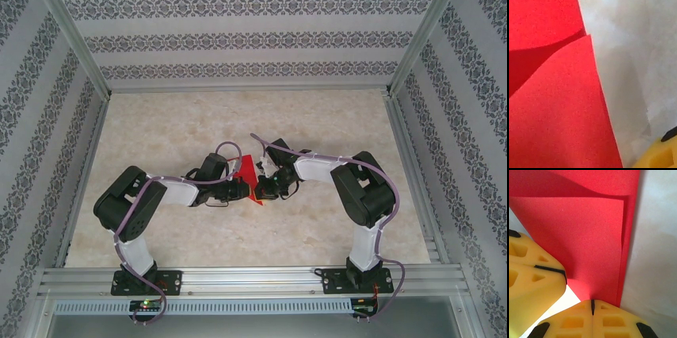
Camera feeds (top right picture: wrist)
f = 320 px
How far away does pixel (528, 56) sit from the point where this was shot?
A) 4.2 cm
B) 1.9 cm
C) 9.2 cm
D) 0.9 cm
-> C)
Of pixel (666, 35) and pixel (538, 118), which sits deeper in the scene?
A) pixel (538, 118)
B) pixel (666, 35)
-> B)
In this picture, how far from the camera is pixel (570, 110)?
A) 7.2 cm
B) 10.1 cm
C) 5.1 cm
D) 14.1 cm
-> B)
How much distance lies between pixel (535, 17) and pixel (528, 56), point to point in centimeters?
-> 1.2 cm
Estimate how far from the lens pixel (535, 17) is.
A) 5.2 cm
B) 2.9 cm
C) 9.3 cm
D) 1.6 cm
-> C)
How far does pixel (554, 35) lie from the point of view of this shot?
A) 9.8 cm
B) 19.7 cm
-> A)
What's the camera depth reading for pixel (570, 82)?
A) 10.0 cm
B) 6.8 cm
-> A)
